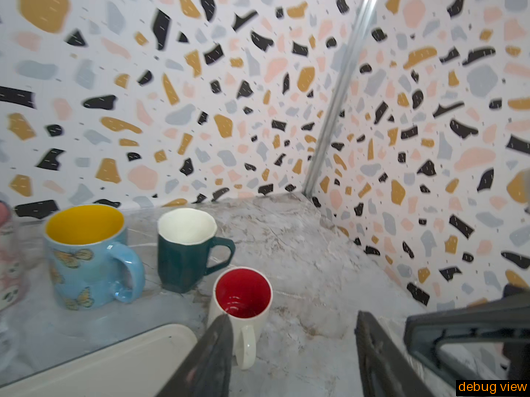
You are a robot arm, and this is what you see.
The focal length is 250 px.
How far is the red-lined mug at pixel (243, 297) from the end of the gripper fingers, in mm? 327 millimeters
